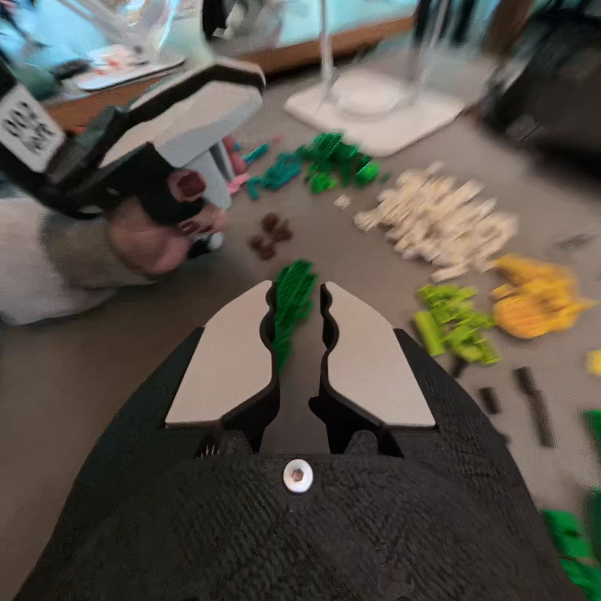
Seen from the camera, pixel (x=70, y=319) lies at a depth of 23.0 centimetres.
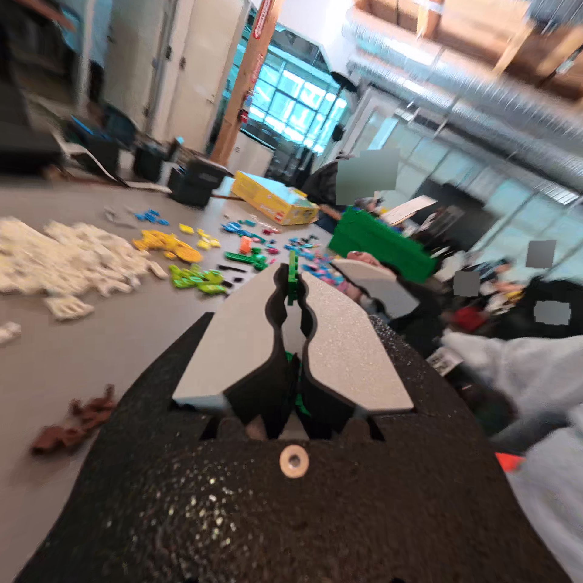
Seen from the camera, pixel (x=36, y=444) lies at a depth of 11.5 centimetres.
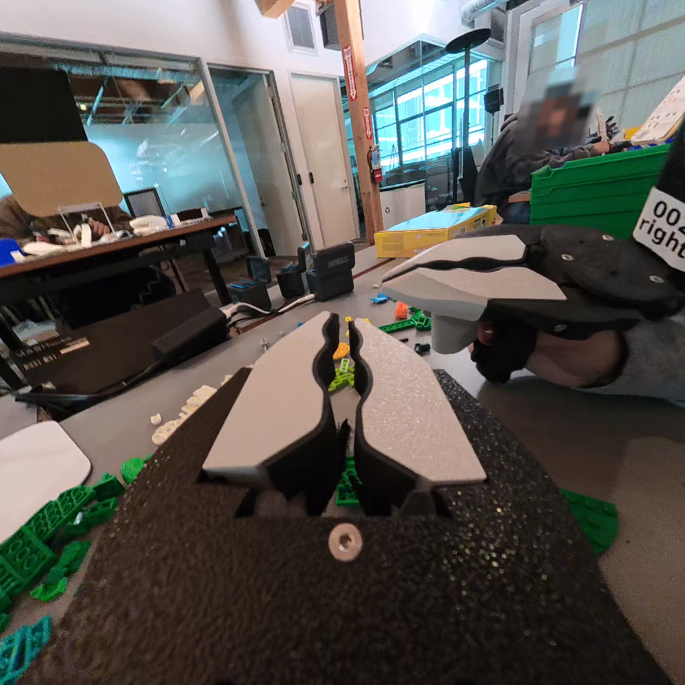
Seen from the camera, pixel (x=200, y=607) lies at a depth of 4.2 centimetres.
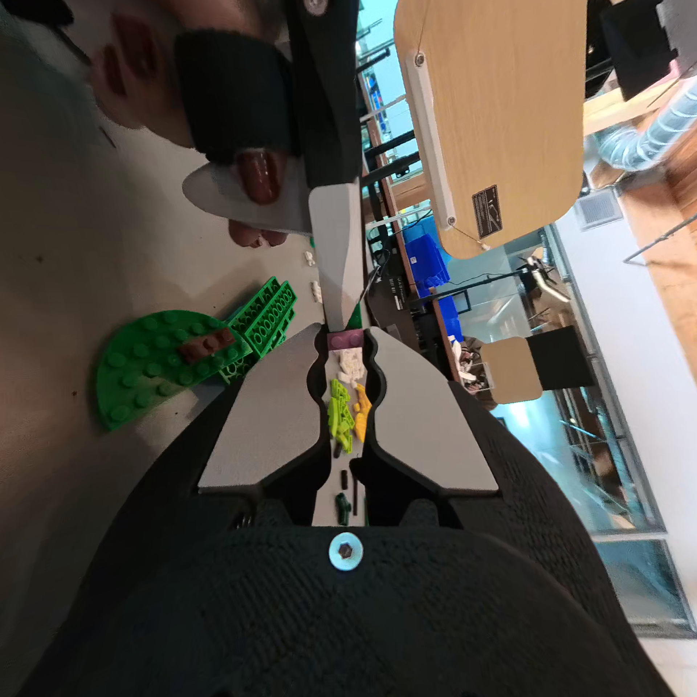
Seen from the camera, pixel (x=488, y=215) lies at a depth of 46.0 centimetres.
